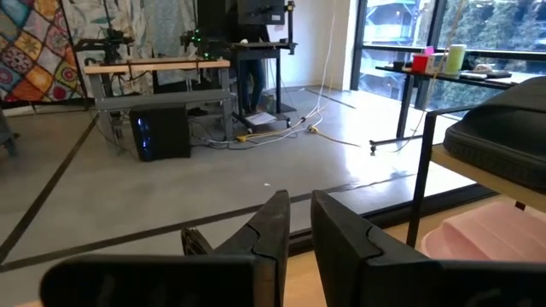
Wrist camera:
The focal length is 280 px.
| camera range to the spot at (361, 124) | 3.66 m. |
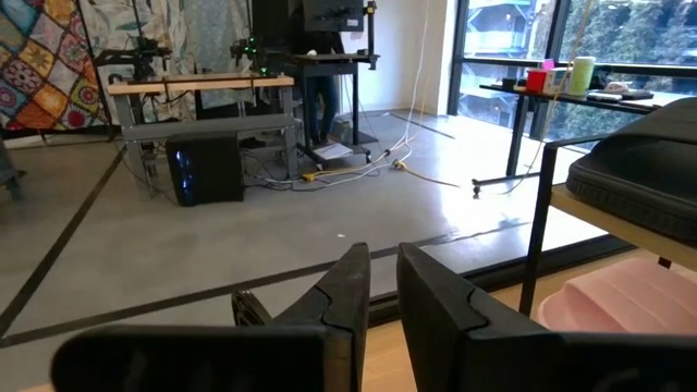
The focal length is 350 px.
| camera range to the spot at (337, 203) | 2.70 m. |
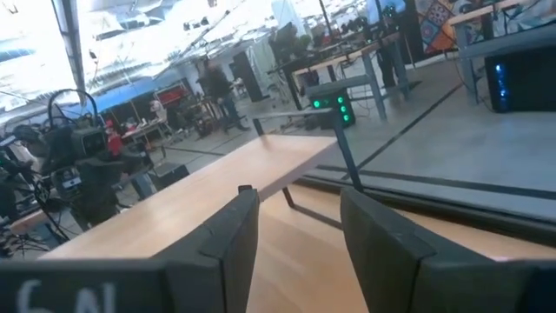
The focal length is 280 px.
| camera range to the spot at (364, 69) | 3.58 m. |
